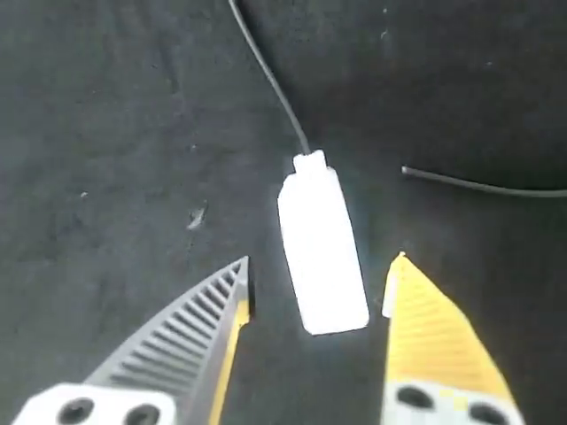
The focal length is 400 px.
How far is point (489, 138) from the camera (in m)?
0.132
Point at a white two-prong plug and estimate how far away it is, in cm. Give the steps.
Pixel: (323, 253)
Edges: (300, 154), (337, 332)
Size in pixels = √((337 - 300)² + (332 - 154)²) = 182 px
Physical size ≈ 5.6 cm
Depth = focal length · physical size / size in pixels = 400 · 5.6 / 182 = 12.3 cm
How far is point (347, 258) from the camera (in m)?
0.118
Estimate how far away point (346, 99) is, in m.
0.129
